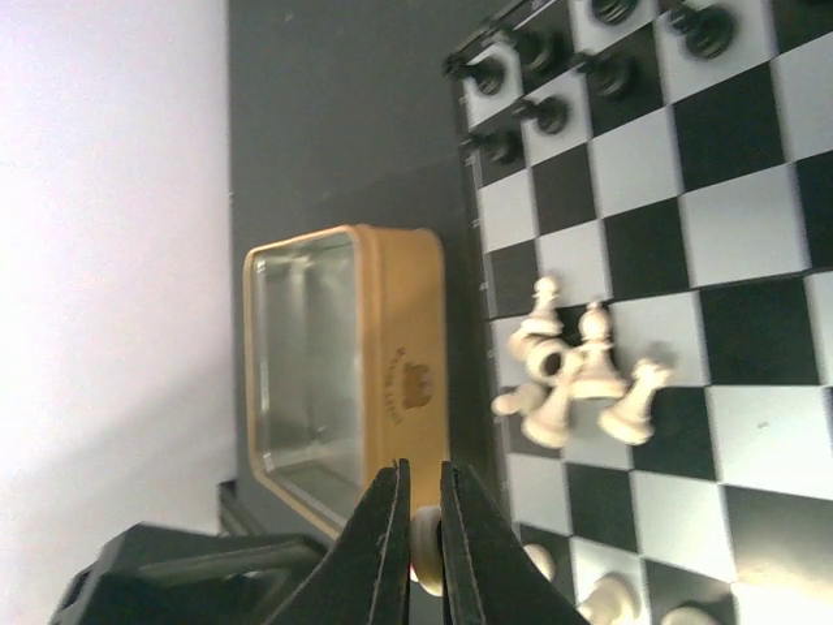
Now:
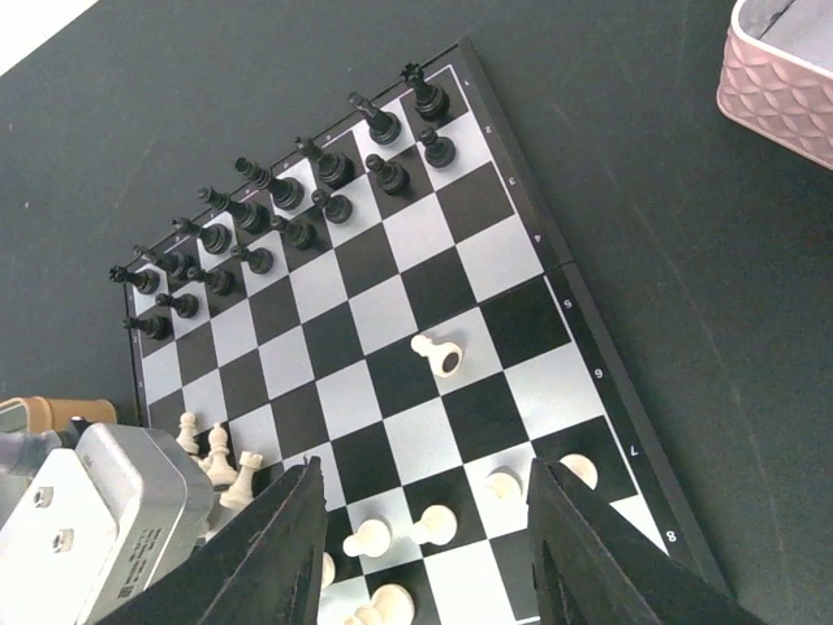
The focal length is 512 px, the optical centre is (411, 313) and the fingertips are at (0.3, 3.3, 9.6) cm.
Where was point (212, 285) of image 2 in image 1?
[607, 82]
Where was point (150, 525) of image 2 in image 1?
out of view
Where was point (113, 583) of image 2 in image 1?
out of view
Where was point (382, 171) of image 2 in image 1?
out of view
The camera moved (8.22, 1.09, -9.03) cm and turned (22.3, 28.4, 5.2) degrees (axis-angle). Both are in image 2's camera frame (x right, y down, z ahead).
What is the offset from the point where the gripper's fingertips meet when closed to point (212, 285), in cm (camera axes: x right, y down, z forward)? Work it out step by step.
In image 1: (607, 82)
Lens distortion: small
Without the rotation = (607, 82) rotated by (-22.3, -28.4, -5.2) degrees = (326, 301)
Shift in x = 326 − 212 = 114 px
Pixels from centre = 326 − 411 = -85 px
Depth = (focal length × move right − pixels from centre × move ahead) / shift = (512 × 8.22 − (-85) × (-9.03)) / 114 = (4208.64 − 767.55) / 114 = 3441.09 / 114 = 30.2 cm
Right of the camera = (x − centre x) × depth / focal length = (212 − 411) × 30.2 / 512 = -11.7 cm
Down from the camera = (y − centre y) × depth / focal length = (285 − 313) × 30.2 / 512 = -1.7 cm
From the fingertips = (right, down, depth) − fingertips = (-11.7, -1.7, 30.2) − (0.3, 3.3, 9.6) = (-12.0, -5.0, 20.6) cm
Would closing now pinch that exact spot? no
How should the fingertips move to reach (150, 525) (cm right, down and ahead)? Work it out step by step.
In image 1: out of view, so can't triangulate
Depth by eye ≈ 13.1 cm
Right of the camera = (x − centre x) × depth / focal length = (150 − 411) × 13.1 / 512 = -6.7 cm
Down from the camera = (y − centre y) × depth / focal length = (525 − 313) × 13.1 / 512 = 5.4 cm
From the fingertips = (right, down, depth) − fingertips = (-6.7, 5.4, 13.1) − (0.3, 3.3, 9.6) = (-7.0, 2.1, 3.5) cm
Would closing now pinch that exact spot? no
